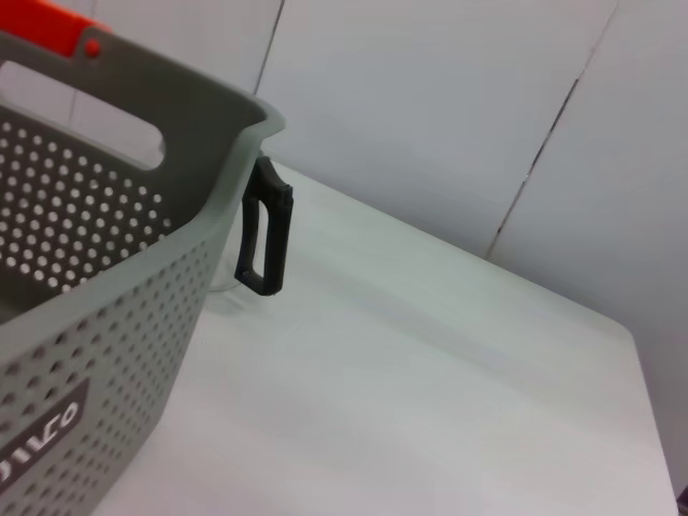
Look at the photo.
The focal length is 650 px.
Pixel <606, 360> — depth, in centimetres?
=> Pixel <606, 360> sits 71 cm from the camera.
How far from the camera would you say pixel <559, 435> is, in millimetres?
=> Pixel <559, 435> has a depth from the camera of 534 mm.
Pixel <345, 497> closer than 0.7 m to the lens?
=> Yes.
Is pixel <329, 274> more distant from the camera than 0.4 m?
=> Yes.
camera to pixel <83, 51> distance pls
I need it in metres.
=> From the viewpoint of this photo, pixel <83, 51> is 0.36 m away.
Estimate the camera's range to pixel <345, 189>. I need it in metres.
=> From where the picture was taken, pixel <345, 189> is about 0.91 m away.
